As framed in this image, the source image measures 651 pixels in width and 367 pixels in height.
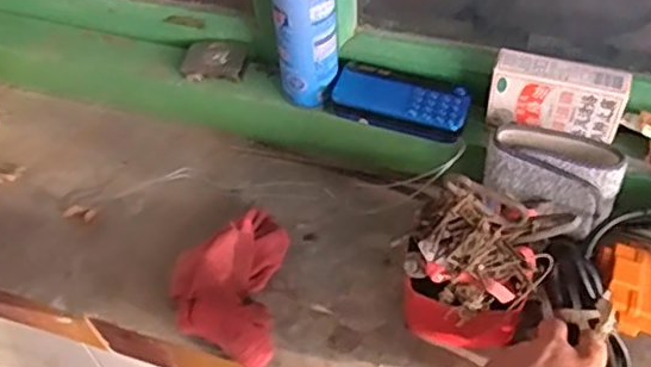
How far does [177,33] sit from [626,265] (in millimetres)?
465

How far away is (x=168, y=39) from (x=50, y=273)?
0.25 m

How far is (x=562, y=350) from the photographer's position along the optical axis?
46.6 centimetres

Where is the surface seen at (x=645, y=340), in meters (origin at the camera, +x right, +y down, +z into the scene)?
(0.256, 0.125, 0.570)

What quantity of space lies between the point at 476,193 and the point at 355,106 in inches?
5.61

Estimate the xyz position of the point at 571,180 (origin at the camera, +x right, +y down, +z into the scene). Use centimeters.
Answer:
(19.0, -0.2, 54.9)

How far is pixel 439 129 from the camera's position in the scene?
0.60 meters

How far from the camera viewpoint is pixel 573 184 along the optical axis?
551mm

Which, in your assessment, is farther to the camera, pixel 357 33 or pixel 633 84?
pixel 357 33

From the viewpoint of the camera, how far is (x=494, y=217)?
53.7cm

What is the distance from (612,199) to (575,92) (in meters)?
0.09

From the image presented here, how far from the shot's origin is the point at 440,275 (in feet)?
1.74

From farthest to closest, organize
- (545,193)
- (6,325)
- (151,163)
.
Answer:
(6,325), (151,163), (545,193)

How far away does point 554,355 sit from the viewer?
0.46 metres

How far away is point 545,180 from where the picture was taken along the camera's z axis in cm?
56.5

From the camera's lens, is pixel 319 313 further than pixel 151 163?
No

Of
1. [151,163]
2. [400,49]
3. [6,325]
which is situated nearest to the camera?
[400,49]

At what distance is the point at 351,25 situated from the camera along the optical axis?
0.65m

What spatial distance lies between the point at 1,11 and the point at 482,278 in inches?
23.52

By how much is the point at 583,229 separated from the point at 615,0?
1116mm

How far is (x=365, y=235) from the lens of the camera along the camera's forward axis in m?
0.64

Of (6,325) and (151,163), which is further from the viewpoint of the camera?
(6,325)

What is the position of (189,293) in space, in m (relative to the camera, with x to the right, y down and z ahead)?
(-0.109, 0.089, 0.574)
